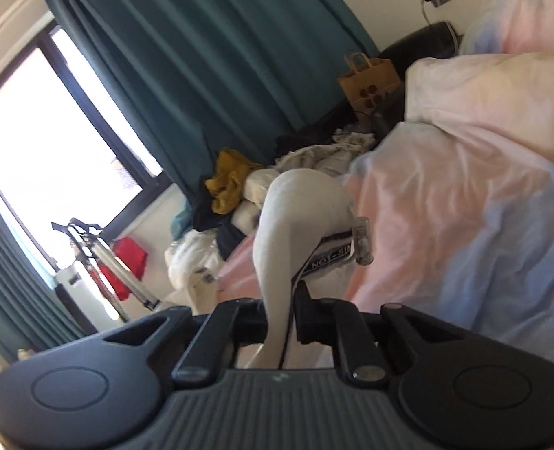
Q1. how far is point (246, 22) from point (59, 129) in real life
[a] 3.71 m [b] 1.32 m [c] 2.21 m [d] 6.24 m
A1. b

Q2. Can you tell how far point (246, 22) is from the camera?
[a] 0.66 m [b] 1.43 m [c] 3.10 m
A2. b

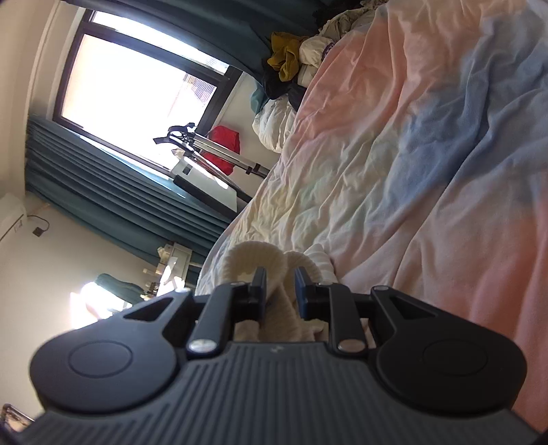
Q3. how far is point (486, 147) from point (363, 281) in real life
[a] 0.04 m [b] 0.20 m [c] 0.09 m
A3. b

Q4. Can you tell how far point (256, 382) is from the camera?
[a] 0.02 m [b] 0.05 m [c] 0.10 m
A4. b

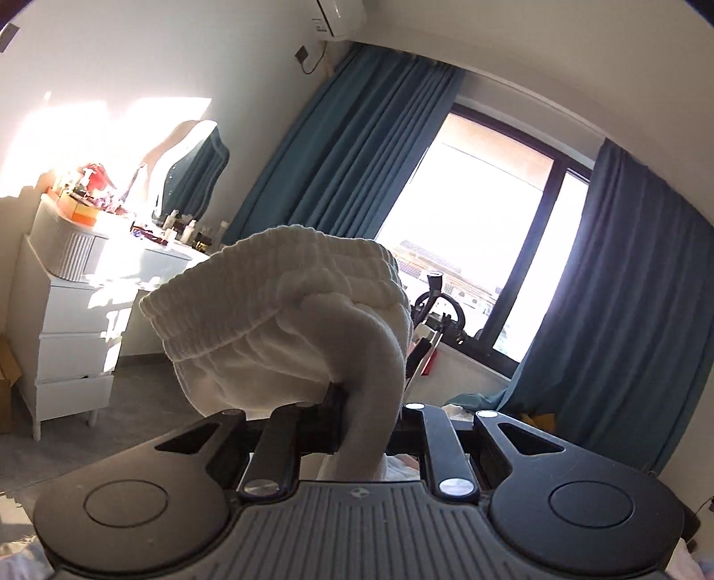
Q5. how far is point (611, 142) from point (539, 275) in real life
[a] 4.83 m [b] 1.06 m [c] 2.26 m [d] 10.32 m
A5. b

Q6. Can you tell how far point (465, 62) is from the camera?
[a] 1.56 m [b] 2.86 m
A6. a

